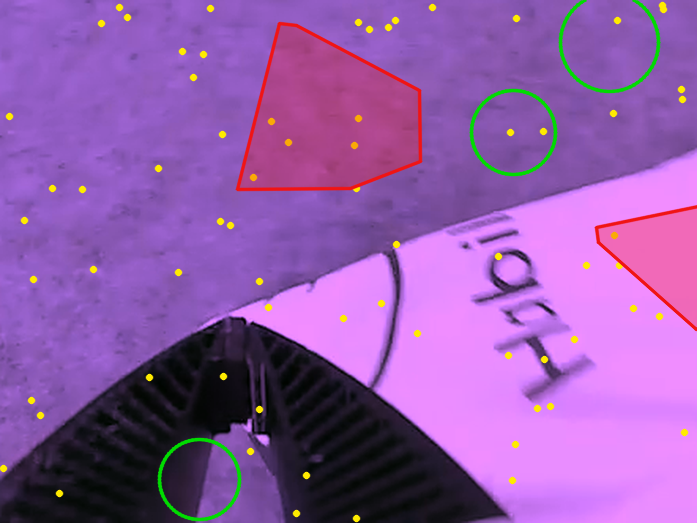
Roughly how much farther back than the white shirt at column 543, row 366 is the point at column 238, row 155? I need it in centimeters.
Around 3.8 centimeters, I think.
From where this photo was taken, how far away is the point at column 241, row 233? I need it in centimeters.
It's about 22.3 centimeters away.
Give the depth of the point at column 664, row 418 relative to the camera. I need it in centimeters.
Somewhere near 19.3 centimeters.
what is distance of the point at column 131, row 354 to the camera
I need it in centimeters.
Looks like 20.9 centimeters.
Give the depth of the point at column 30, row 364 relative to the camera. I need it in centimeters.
Its depth is about 20.1 centimeters.
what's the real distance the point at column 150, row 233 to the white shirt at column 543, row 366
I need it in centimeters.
Looks like 11.8 centimeters.
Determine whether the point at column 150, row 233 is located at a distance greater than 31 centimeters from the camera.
No.
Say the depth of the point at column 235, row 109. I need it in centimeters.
I'd say 23.0 centimeters.
